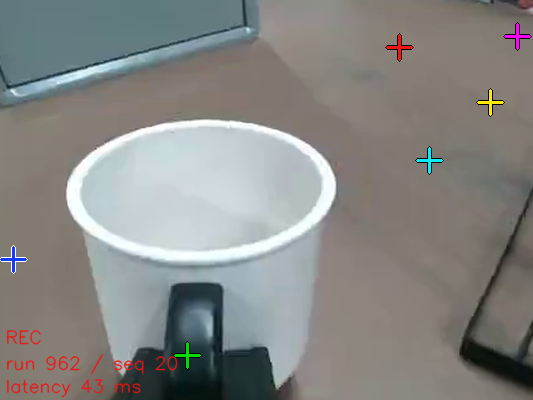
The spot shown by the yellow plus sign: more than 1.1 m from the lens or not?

No

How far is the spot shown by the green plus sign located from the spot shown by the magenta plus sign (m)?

0.643 m

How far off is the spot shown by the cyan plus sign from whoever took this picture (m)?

0.397 m

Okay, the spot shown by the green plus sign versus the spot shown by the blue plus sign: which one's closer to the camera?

The spot shown by the green plus sign

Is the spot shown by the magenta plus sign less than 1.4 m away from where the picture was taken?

Yes

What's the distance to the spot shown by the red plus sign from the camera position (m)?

0.613 m

